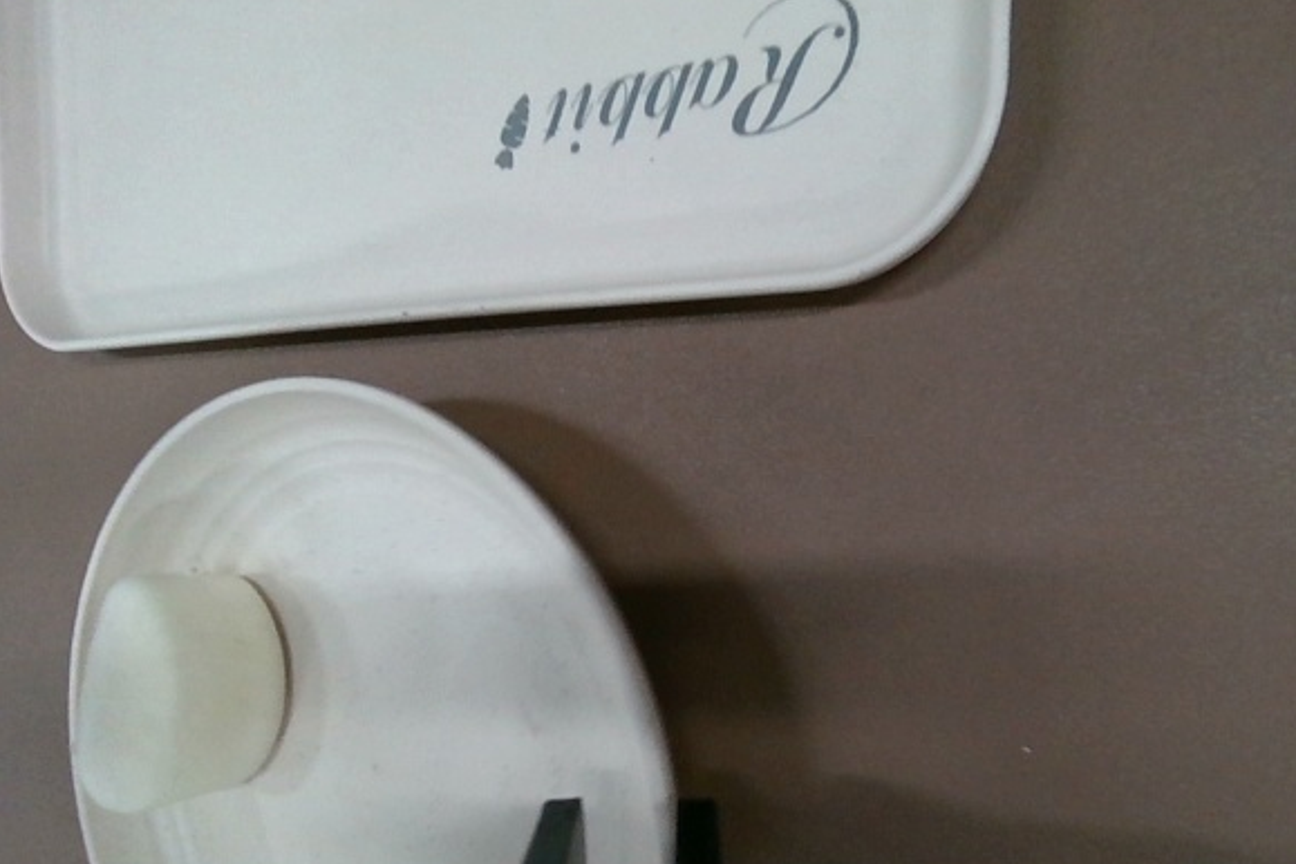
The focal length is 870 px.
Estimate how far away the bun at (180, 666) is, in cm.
21.9
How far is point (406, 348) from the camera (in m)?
0.215
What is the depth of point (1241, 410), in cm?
14.5
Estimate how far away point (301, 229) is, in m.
0.225
